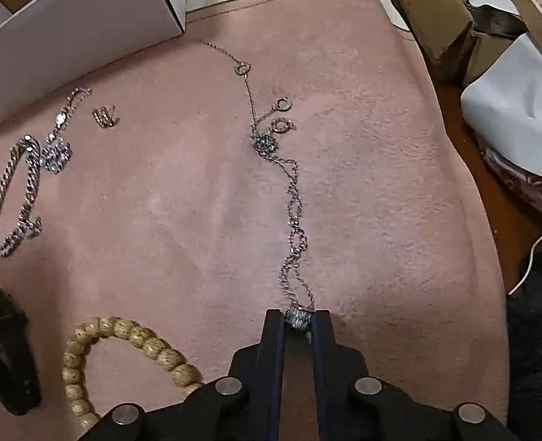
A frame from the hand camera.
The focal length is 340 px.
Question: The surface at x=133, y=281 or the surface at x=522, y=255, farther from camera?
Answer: the surface at x=522, y=255

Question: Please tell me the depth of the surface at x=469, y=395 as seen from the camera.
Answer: 112 millimeters

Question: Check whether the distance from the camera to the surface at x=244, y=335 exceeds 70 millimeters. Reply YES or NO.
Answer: YES

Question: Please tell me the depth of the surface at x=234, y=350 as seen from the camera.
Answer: 132 millimeters

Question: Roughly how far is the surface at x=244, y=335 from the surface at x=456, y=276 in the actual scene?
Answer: 92 millimeters

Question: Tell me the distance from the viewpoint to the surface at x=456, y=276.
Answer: 124 millimeters

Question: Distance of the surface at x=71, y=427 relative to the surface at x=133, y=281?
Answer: 98 millimeters

